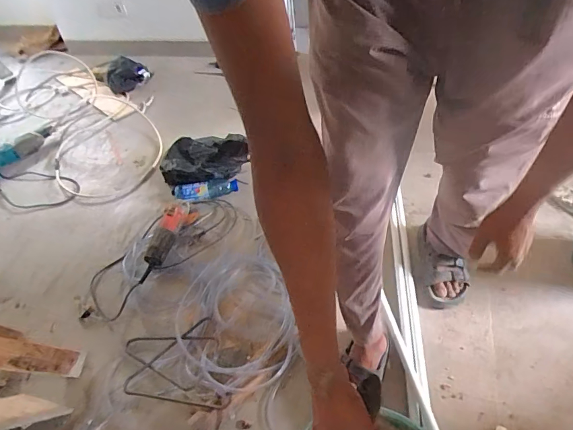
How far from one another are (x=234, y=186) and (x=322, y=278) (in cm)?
97.5

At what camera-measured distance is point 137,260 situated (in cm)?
112.9

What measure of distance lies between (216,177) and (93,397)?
746 mm

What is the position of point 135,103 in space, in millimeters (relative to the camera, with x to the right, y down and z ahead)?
(-753, -552, 1922)

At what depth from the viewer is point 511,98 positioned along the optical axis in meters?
0.508

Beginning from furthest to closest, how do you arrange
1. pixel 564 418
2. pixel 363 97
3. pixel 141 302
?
pixel 141 302 > pixel 564 418 > pixel 363 97

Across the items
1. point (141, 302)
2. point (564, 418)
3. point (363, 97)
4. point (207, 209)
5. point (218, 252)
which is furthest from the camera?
point (207, 209)

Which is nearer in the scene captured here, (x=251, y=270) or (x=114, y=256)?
(x=251, y=270)

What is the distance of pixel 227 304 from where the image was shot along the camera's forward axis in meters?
1.034

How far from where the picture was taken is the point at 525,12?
1.501 ft

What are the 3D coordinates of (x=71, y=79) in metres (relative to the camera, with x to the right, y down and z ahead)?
(-1.296, -0.817, 2.330)

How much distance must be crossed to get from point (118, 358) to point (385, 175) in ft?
2.618

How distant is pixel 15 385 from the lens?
929 millimetres

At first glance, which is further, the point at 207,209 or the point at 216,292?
the point at 207,209

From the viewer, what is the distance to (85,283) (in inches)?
45.50

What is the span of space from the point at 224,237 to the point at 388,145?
749mm

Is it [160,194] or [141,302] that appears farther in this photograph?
[160,194]

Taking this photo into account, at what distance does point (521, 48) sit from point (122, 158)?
5.063 ft

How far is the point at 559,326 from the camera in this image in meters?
0.939

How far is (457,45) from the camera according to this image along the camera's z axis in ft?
1.631

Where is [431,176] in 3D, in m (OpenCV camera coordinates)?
(0.498, -0.132, 1.339)

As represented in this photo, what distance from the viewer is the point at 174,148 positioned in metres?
1.374

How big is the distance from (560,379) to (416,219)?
0.551 meters
